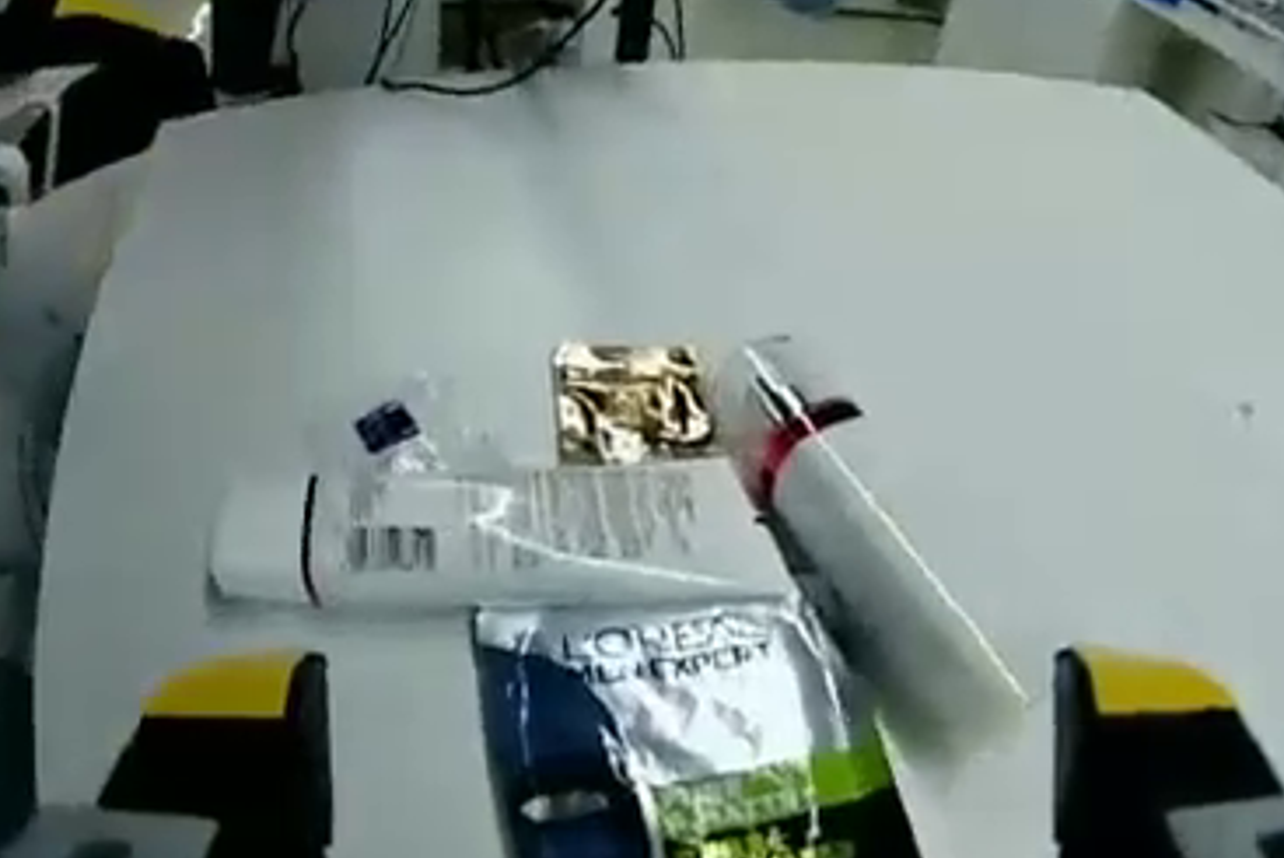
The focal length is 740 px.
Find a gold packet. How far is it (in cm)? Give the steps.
Location: (628, 397)
Edge pixels: (554, 404), (708, 404)
Size in the image = 708 - 554 = 154 px
Physical size ≈ 6.3 cm
Depth = focal length · physical size / size in the image = 740 · 6.3 / 154 = 30.3 cm
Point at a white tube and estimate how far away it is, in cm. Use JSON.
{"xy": [491, 534], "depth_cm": 21.2}
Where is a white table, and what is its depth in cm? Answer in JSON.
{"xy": [1226, 404], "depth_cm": 35.5}
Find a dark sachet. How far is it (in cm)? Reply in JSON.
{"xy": [701, 842], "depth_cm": 16.7}
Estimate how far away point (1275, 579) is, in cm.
25.9
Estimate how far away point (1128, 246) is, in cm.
48.0
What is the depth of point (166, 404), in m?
0.25
